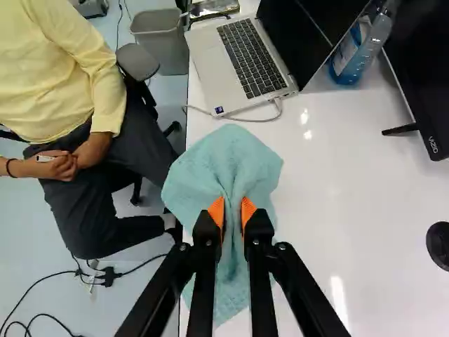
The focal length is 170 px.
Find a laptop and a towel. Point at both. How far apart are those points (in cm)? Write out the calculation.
Laptop: pixel (255, 59), depth ~ 43.8 cm
Towel: pixel (229, 165), depth ~ 18.4 cm
Difference across the image ~ 30.3 cm
Depth difference = 43.8 - 18.4 = 25.4 cm
Straight-line distance = sqrt(difference across the image**2 + depth difference**2) = sqrt(30.3**2 + 25.4**2) = 39.5 cm
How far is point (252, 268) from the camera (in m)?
0.107
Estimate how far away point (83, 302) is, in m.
0.985
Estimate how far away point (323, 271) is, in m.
0.294
